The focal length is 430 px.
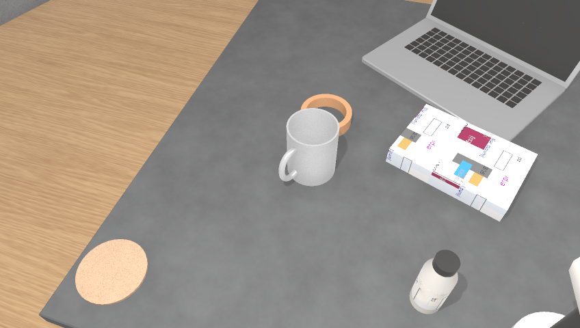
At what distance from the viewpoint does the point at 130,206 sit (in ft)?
2.338

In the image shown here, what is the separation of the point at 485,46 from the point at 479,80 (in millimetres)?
124

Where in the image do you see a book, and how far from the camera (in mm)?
(462,160), 722 mm

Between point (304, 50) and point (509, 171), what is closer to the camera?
point (509, 171)

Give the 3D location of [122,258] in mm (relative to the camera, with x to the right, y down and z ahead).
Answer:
(-251, 142, 649)

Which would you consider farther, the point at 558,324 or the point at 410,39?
the point at 410,39

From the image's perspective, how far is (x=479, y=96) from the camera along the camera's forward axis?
852mm

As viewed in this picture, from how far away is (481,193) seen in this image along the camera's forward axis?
680 millimetres

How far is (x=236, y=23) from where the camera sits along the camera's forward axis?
100.18 inches

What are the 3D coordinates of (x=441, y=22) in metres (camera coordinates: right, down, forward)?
(0.353, -0.329, 1.008)

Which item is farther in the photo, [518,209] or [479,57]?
[479,57]

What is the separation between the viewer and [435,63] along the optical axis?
917mm

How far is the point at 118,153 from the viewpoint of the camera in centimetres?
191.6

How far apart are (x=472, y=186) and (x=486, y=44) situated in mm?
422

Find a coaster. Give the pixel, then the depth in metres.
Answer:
[111,272], 0.635 metres

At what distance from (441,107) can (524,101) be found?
0.541 feet

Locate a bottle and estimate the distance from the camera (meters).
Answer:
(435, 282), 0.530 meters

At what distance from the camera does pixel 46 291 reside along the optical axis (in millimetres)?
1516

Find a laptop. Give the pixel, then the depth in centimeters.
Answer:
(487,59), 92.5 centimeters

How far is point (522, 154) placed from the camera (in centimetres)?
72.9

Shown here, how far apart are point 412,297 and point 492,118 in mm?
407
